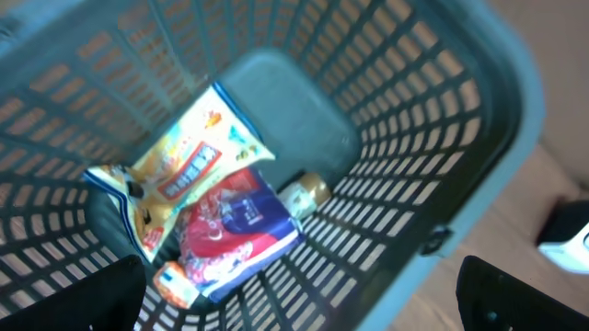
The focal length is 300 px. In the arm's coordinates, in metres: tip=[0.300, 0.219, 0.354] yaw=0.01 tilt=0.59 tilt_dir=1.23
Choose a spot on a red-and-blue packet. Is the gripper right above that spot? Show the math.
Red-and-blue packet: pixel (236, 233)
Spot straight below the gripper: (245, 217)
Error right in the image ≈ -0.010 m
Error up in the image ≈ -0.016 m
Image right, in the arm's axes = (cos(yaw), sin(yaw)) = (cos(0.01), sin(0.01)) = (1.000, 0.010)
Image up, in the arm's axes = (-sin(yaw), cos(yaw)) = (-0.010, 1.000)
Move = error right × image right + error up × image up = -0.010 × (1.000, 0.010) + (-0.016) × (-0.010, 1.000) = (-0.010, -0.016) m
New position = tip + move = (0.300, 0.219) + (-0.010, -0.016) = (0.290, 0.203) m
Length of the move = √((-0.010)² + (-0.016)²) = 0.019 m
Lined up (within 0.02 m)? 0.019 < 0.02, so yes
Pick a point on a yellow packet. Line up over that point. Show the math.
Yellow packet: pixel (183, 161)
Spot straight below the gripper: (245, 217)
Error right in the image ≈ -0.075 m
Error up in the image ≈ 0.066 m
Image right, in the arm's axes = (cos(yaw), sin(yaw)) = (cos(0.01), sin(0.01)) = (1.000, 0.010)
Image up, in the arm's axes = (-sin(yaw), cos(yaw)) = (-0.010, 1.000)
Move = error right × image right + error up × image up = -0.075 × (1.000, 0.010) + 0.066 × (-0.010, 1.000) = (-0.076, 0.065) m
New position = tip + move = (0.300, 0.219) + (-0.076, 0.065) = (0.224, 0.284) m
Length of the move = √((-0.076)² + 0.065²) = 0.100 m
Lined up already (within 0.02 m)? 0.100 ≥ 0.02, so no
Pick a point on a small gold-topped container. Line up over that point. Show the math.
Small gold-topped container: pixel (305, 192)
Spot straight below the gripper: (245, 217)
Error right in the image ≈ 0.081 m
Error up in the image ≈ 0.028 m
Image right, in the arm's axes = (cos(yaw), sin(yaw)) = (cos(0.01), sin(0.01)) = (1.000, 0.010)
Image up, in the arm's axes = (-sin(yaw), cos(yaw)) = (-0.010, 1.000)
Move = error right × image right + error up × image up = 0.081 × (1.000, 0.010) + 0.028 × (-0.010, 1.000) = (0.081, 0.029) m
New position = tip + move = (0.300, 0.219) + (0.081, 0.029) = (0.381, 0.248) m
Length of the move = √(0.081² + 0.029²) = 0.086 m
Lined up already (within 0.02 m)? 0.086 ≥ 0.02, so no
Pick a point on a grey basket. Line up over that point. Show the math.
Grey basket: pixel (443, 138)
Spot straight below the gripper: (245, 217)
Error right in the image ≈ 0.184 m
Error up in the image ≈ 0.081 m
Image right, in the arm's axes = (cos(yaw), sin(yaw)) = (cos(0.01), sin(0.01)) = (1.000, 0.010)
Image up, in the arm's axes = (-sin(yaw), cos(yaw)) = (-0.010, 1.000)
Move = error right × image right + error up × image up = 0.184 × (1.000, 0.010) + 0.081 × (-0.010, 1.000) = (0.183, 0.083) m
New position = tip + move = (0.300, 0.219) + (0.183, 0.083) = (0.483, 0.302) m
Length of the move = √(0.183² + 0.083²) = 0.201 m
Lined up already (within 0.02 m)? 0.201 ≥ 0.02, so no
